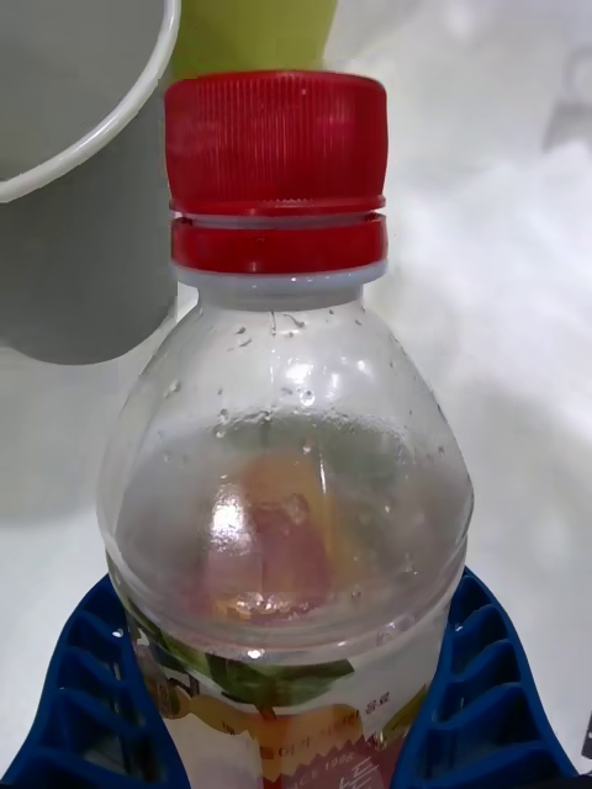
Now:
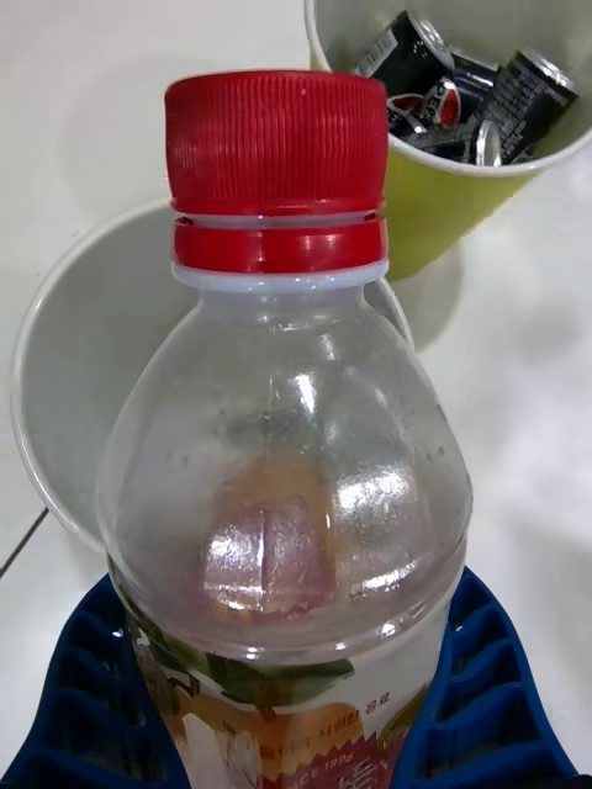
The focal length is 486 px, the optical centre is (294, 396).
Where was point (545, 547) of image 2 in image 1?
[466, 393]
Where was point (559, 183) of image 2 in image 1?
[435, 26]
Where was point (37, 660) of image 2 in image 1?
out of view
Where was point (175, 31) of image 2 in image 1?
out of view
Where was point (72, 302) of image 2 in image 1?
out of view
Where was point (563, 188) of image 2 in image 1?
[439, 31]
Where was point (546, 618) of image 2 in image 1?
[477, 473]
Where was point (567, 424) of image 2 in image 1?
[474, 260]
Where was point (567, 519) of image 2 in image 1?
[487, 360]
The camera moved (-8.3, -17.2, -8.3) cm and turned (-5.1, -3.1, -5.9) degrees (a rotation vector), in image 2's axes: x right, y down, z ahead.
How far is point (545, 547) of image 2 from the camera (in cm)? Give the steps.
Match in image 1: (466, 393)
Lens distortion: small
With the camera's turn undone = (466, 393) rotated by (5.1, 3.1, 5.9) degrees = (498, 369)
Shift in y = 369 - 547 = -178 px
Pixels from centre = 369 - 396 = -27 px
Depth = (focal length * move down - pixels from centre * move ahead) / shift = (486 * (-17.2) - (-27) * (-8.3)) / (-178) = (-8359.2 - 224.1) / (-178) = -8583.3 / (-178) = 48.2 cm
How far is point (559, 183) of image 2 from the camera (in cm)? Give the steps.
Match in image 1: (435, 26)
Lens distortion: small
With the camera's turn undone = (435, 26) rotated by (5.1, 3.1, 5.9) degrees = (520, -36)
Shift in y = -36 - 183 = -219 px
Pixels from centre = -36 - 396 = -432 px
Depth = (focal length * move down - pixels from centre * move ahead) / shift = (486 * (-17.2) - (-432) * (-8.3)) / (-219) = (-8359.2 - 3585.6) / (-219) = -11944.8 / (-219) = 54.5 cm
